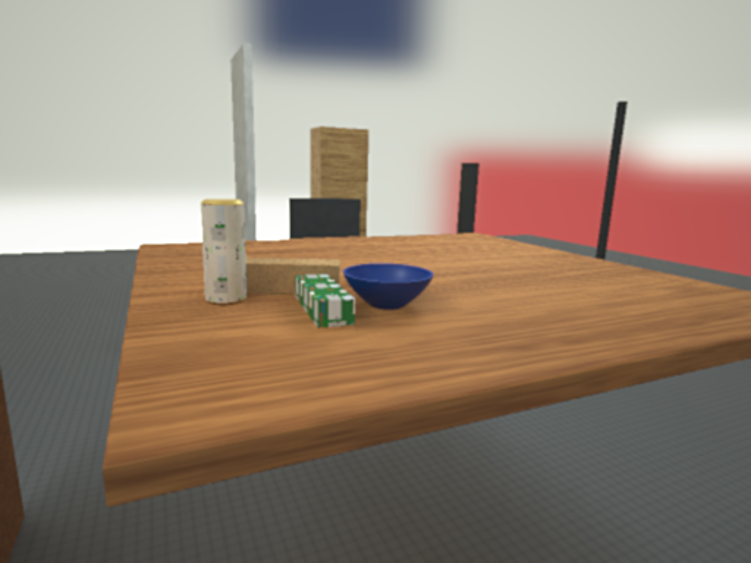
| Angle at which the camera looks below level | 13 deg |
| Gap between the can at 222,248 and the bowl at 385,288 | 12.9 cm |
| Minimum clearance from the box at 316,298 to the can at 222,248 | 6.6 cm |
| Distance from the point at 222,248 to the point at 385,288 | 21.0 cm |
